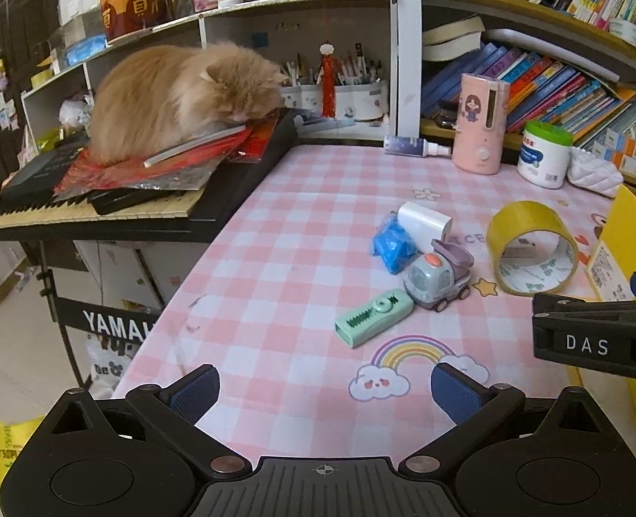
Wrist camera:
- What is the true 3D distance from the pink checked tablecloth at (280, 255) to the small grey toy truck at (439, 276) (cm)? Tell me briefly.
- About 16.5 centimetres, straight-line.
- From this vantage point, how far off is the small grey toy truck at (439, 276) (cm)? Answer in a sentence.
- I'd say 25.5 centimetres.
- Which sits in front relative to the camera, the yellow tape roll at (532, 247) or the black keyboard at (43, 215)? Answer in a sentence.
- It's the yellow tape roll.
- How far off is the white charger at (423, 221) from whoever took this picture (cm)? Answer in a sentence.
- The camera is 31.0 centimetres from the white charger at (423, 221).
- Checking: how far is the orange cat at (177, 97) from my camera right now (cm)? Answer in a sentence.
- It's roughly 45.9 centimetres from the lens.
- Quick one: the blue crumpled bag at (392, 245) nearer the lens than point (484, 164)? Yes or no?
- Yes.
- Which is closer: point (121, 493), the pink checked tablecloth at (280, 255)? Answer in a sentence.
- The nearer one is point (121, 493).
